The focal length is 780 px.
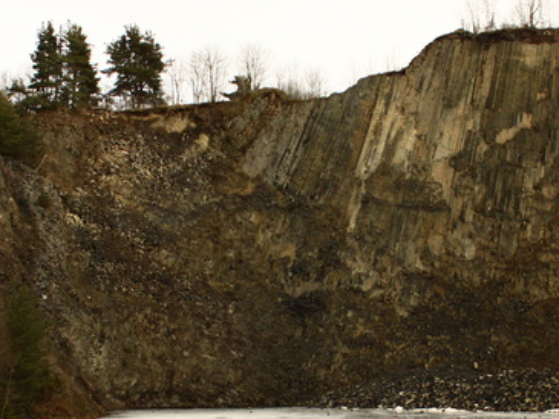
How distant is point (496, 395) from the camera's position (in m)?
39.6

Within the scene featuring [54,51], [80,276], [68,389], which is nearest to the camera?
[68,389]

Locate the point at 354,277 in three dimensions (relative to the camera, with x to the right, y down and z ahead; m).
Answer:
(4.51, 4.13, 46.82)

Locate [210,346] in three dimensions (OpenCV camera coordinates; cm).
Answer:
(-408, 813, 4572)

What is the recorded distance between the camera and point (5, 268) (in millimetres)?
39571

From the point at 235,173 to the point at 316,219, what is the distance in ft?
20.6

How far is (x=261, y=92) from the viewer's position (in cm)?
5269

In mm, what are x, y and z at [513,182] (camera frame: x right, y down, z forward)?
(13589, -1506, 45674)

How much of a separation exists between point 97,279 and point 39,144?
9650 millimetres

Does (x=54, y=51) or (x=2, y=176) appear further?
(x=54, y=51)

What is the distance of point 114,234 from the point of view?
4683 centimetres

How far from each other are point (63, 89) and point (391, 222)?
25.0m

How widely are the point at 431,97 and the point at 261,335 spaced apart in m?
17.6

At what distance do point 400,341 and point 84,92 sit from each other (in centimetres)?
2809

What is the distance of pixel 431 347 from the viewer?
144 feet

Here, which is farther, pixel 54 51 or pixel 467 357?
pixel 54 51

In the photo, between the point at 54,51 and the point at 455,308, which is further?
the point at 54,51

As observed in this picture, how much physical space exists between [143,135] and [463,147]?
20.1m

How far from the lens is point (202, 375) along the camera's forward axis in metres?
45.1

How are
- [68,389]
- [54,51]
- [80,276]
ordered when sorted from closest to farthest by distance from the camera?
[68,389] → [80,276] → [54,51]

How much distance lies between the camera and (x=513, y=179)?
150 feet

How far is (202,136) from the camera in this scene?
5122cm

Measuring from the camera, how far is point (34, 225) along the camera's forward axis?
144 ft
